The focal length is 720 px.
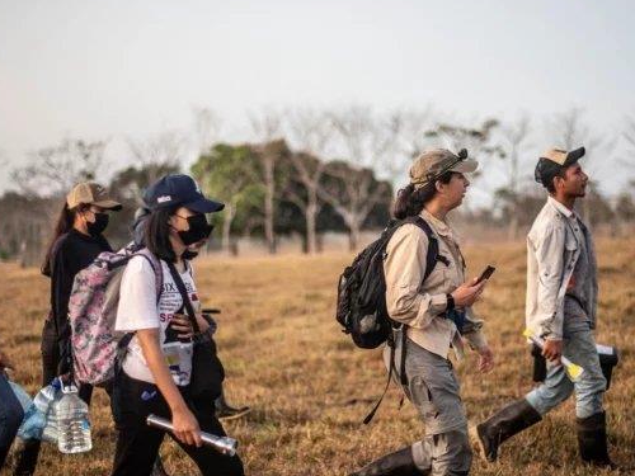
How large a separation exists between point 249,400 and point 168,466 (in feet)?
8.07

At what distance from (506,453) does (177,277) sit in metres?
3.26

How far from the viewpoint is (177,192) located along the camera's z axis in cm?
325

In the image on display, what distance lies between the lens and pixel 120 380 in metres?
3.20

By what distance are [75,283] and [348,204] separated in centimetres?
5120

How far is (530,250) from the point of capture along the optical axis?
4.99 metres

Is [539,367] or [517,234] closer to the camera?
[539,367]

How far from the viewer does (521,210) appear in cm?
4782

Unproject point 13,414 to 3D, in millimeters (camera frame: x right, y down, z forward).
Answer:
(-1772, 1030, 4343)

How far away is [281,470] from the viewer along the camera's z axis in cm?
534

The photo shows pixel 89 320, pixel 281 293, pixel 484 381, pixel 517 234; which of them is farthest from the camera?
pixel 517 234

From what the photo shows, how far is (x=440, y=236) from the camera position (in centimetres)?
362

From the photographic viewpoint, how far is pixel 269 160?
51.9 m

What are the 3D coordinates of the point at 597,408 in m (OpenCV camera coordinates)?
(1.89, 1.15, 4.80)

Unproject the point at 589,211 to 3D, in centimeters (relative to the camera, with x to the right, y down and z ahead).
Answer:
(1684, -165, 4370)

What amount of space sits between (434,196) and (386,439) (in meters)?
2.96

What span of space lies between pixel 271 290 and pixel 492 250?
10.7 metres

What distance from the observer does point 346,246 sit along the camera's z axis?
58576 mm

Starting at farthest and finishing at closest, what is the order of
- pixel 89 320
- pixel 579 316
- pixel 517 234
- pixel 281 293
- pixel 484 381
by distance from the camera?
1. pixel 517 234
2. pixel 281 293
3. pixel 484 381
4. pixel 579 316
5. pixel 89 320

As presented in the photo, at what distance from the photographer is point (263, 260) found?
34.9m

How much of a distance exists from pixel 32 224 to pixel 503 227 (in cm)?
3409

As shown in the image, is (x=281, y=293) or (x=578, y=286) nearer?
(x=578, y=286)

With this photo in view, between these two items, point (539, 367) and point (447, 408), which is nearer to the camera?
point (447, 408)
